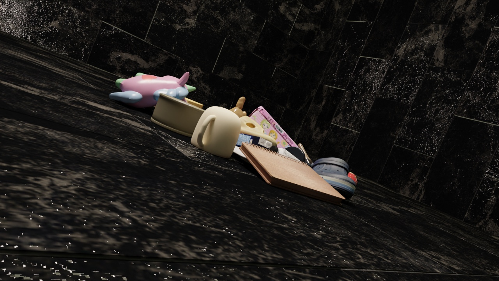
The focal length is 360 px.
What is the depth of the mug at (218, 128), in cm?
79.0
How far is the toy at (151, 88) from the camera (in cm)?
103.5
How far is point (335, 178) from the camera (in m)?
0.910
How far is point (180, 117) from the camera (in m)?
0.882
